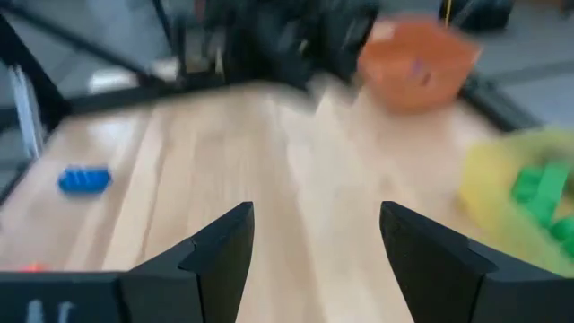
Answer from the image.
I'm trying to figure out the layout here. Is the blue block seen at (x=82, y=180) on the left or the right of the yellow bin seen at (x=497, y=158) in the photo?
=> left
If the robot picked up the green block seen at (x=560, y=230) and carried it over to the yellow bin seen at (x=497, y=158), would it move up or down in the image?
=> up
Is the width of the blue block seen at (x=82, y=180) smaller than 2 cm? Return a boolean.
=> false
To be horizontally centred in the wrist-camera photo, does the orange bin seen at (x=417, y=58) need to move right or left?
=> left
